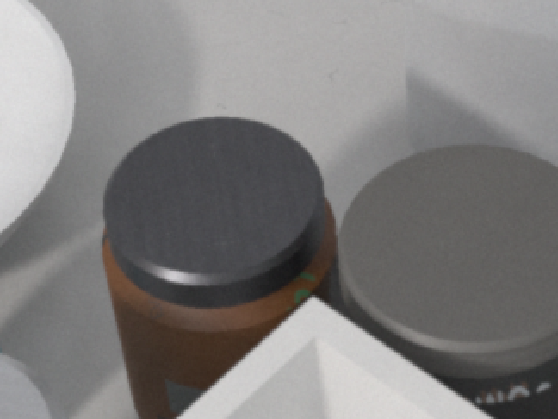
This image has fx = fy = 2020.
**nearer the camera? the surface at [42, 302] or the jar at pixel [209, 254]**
the jar at pixel [209, 254]

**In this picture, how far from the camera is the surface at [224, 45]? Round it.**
76 cm

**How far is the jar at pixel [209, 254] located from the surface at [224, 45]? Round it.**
20 cm

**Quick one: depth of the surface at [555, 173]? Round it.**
55 cm

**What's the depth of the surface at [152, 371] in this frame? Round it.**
60 cm

